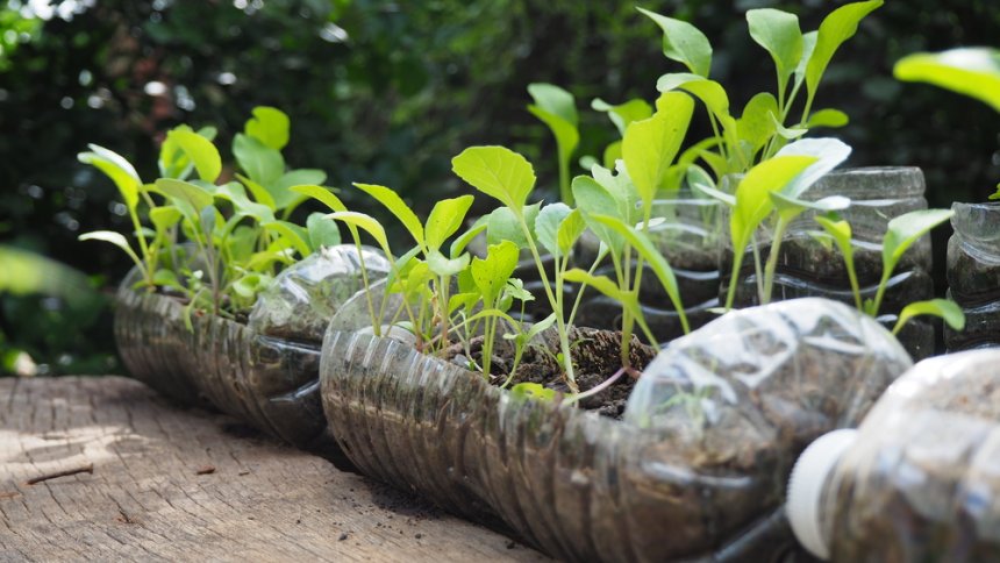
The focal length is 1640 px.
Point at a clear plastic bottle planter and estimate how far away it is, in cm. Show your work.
Pixel: (222, 368)
Edge pixels: (115, 314), (334, 444)
Span in the image = sqrt((334 - 115)^2 + (444 - 314)^2) = 255 px
Actual span: about 14.9 cm
Depth = focal length * actual span / span in the image = 1640 * 14.9 / 255 = 95.8 cm
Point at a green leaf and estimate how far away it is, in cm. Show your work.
Pixel: (656, 144)
Edge pixels: (638, 194), (680, 93)
Span in the image = sqrt((680 - 638)^2 + (194 - 93)^2) = 109 px
Actual span: about 4.7 cm
Depth = focal length * actual span / span in the image = 1640 * 4.7 / 109 = 70.7 cm
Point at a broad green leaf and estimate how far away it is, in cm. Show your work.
Pixel: (651, 261)
Edge pixels: (609, 215), (688, 329)
Span in the image = sqrt((688 - 609)^2 + (329 - 215)^2) = 139 px
Actual span: about 5.5 cm
Depth = focal length * actual span / span in the image = 1640 * 5.5 / 139 = 64.9 cm
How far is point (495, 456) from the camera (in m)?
0.692
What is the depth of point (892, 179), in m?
0.841
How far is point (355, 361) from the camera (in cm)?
79.8
